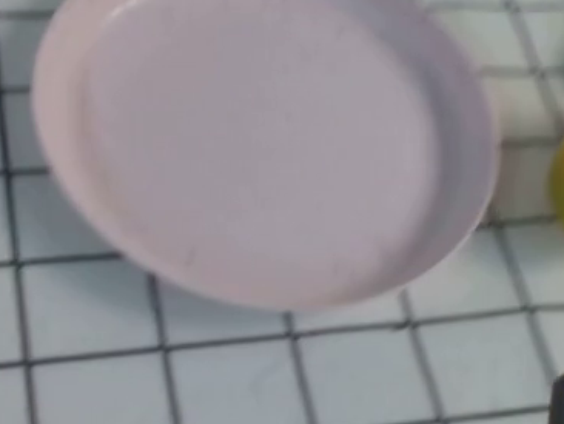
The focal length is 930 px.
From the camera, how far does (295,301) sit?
33.5cm

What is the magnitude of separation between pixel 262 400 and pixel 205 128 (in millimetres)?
116

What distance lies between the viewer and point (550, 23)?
441 millimetres

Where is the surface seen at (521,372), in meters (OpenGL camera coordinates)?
(0.090, -0.060, -0.349)

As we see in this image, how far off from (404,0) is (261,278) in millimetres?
148

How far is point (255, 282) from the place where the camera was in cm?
34.5

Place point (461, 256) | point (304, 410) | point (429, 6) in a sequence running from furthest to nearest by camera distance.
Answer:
point (429, 6)
point (461, 256)
point (304, 410)

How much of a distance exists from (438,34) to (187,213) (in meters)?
0.14

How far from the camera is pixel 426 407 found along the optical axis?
33.8cm

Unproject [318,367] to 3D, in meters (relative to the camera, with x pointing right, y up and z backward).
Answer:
(0.013, -0.057, -0.338)

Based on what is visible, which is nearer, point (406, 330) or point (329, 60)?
point (406, 330)

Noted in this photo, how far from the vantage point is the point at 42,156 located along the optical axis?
1.196 ft

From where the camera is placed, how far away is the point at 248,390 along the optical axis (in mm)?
330

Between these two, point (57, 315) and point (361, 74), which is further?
point (361, 74)

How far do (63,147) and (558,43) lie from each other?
23.1 cm

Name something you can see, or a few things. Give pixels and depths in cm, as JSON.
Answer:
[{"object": "pink plate", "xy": [261, 128], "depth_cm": 38.5}]

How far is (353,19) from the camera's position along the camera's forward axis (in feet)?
1.38

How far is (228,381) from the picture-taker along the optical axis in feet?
1.08
